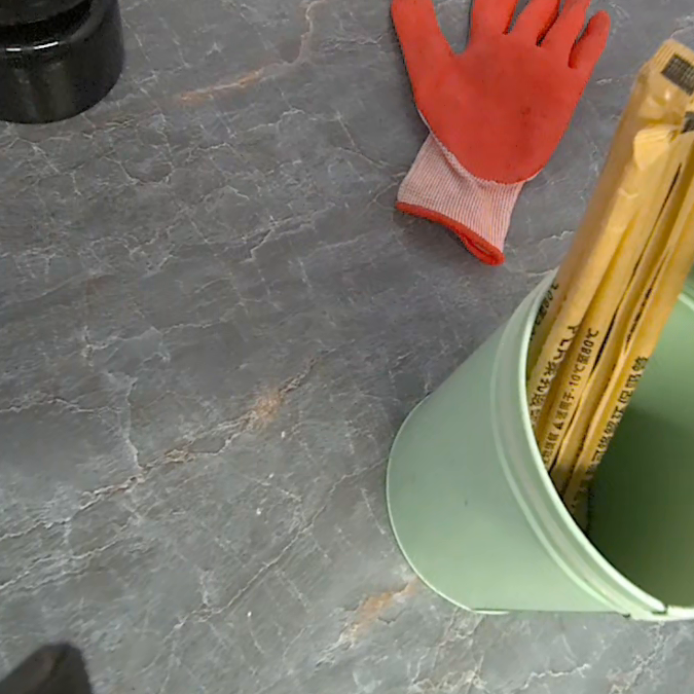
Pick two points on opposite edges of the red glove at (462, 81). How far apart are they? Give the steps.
Physical size ≈ 10.9 cm
Opposite edges: (403, 52), (564, 130)
Apparent size = sqrt((564 - 403)^2 + (130 - 52)^2) = 179 px
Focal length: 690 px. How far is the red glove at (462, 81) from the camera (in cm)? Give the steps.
Depth = focal length * physical size / apparent size = 690 * 10.9 / 179 = 42.0 cm
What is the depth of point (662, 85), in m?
0.181
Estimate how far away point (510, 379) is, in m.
0.202
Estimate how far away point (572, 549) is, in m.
0.186
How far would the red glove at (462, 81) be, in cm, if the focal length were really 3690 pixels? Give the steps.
Depth = focal length * physical size / apparent size = 3690 * 10.9 / 179 = 224.7 cm
